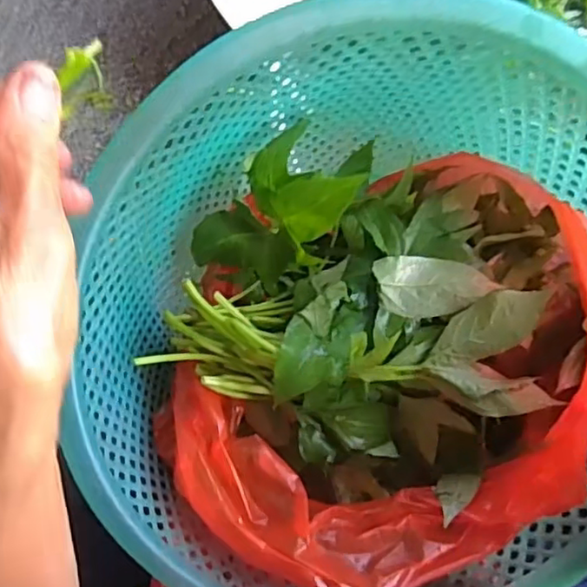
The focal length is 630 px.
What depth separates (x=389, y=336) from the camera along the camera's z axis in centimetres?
36.3

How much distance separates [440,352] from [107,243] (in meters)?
0.195

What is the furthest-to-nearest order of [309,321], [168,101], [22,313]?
[309,321] → [168,101] → [22,313]

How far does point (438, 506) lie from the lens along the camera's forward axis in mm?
361

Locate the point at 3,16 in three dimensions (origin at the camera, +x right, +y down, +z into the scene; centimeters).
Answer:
(-34.5, -31.6, 77.1)

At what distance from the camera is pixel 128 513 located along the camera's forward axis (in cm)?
33.6

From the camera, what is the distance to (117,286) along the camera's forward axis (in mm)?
370

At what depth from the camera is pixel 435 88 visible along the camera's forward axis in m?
0.379

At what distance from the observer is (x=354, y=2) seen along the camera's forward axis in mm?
312

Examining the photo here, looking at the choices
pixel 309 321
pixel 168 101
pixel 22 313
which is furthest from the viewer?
pixel 309 321

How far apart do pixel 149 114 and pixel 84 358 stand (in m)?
0.131

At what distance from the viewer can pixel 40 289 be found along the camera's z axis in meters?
0.208

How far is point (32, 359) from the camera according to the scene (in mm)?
207

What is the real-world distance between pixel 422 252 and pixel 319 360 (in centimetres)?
9.4

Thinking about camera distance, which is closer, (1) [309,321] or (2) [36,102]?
(2) [36,102]

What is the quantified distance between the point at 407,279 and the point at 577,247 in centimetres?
8.7

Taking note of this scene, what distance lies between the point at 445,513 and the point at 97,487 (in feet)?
0.656

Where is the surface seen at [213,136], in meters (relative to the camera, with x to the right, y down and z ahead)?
(-0.047, -0.083, 0.365)

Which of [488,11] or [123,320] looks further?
[123,320]

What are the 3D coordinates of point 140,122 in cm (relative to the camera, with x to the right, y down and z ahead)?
(-7.4, -7.8, 30.9)

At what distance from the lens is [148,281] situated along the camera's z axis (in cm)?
40.8

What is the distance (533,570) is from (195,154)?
31.6 cm
